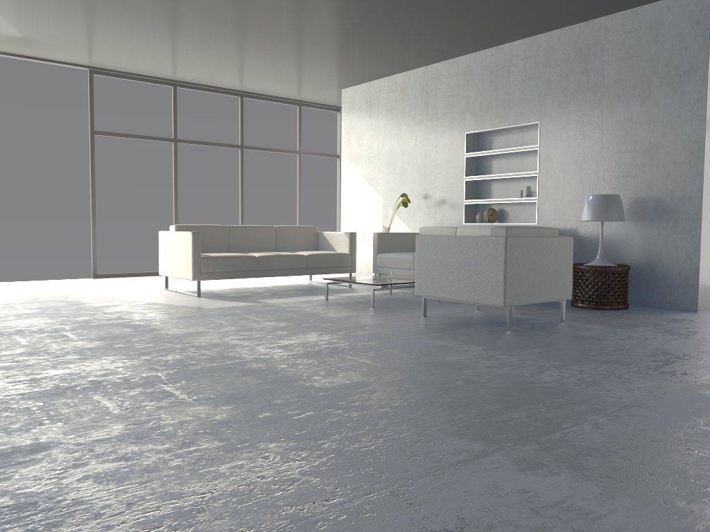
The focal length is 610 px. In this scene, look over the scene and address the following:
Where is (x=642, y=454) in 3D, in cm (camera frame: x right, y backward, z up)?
(82, -176, -54)

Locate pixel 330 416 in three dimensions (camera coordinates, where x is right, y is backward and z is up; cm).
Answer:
(-8, -209, -51)

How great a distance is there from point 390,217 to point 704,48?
12.5 feet

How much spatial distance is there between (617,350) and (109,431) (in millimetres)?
2565

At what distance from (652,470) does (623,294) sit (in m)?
3.58

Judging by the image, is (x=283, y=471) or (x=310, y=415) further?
(x=310, y=415)

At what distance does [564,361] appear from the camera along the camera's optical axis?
118 inches

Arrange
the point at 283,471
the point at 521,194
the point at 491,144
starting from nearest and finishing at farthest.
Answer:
the point at 283,471
the point at 521,194
the point at 491,144

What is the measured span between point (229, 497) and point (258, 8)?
470 centimetres

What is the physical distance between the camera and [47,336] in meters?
3.55

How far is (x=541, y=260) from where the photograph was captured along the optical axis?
403 cm

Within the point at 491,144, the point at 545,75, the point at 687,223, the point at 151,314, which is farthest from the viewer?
the point at 491,144

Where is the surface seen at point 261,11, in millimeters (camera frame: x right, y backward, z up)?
(-811, -5310, 2201)

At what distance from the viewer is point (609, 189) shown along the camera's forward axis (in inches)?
211

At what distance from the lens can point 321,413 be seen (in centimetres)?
212

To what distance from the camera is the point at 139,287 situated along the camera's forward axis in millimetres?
6360

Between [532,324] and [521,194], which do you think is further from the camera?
[521,194]

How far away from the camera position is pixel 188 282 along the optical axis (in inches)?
277

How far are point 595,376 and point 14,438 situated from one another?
7.36ft

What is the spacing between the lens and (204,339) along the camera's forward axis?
348 centimetres

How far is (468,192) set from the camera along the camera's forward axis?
22.0 ft

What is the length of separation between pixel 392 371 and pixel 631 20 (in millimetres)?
4118
